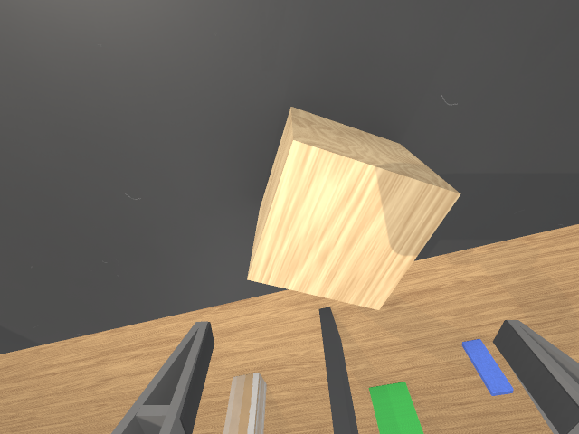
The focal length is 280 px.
How far away from the viewer does the cube at x=344, y=212 sit?
A) 5.5cm
B) 8.4cm
Answer: B) 8.4cm
what's the real distance the spot at pixel x=410, y=117 to the spot at pixel x=72, y=266
A) 34.2cm
B) 19.4cm
Answer: B) 19.4cm
I'd like the distance from the camera to the spot at pixel x=5, y=25.
A) 17.4cm
B) 10.2cm
Answer: B) 10.2cm
Under 300cm from the camera, the spot at pixel x=107, y=356?
A) Yes
B) No
Answer: A) Yes
Where along the depth axis is the spot at pixel x=577, y=240, counting from the camera?
A) 171.8cm
B) 112.2cm
C) 73.2cm
Answer: B) 112.2cm
Please determine whether the spot at pixel x=72, y=266 is closer to the camera than the spot at pixel x=511, y=295.
A) No
B) Yes
Answer: B) Yes
Tell me the distance between the camera and the spot at pixel x=410, y=117.
A) 19.2cm
B) 11.9cm
Answer: B) 11.9cm
Find the distance between the spot at pixel x=554, y=205 and the camera.
A) 14.2cm
B) 5.1cm
C) 23.7cm
D) 8.5cm
Answer: A) 14.2cm
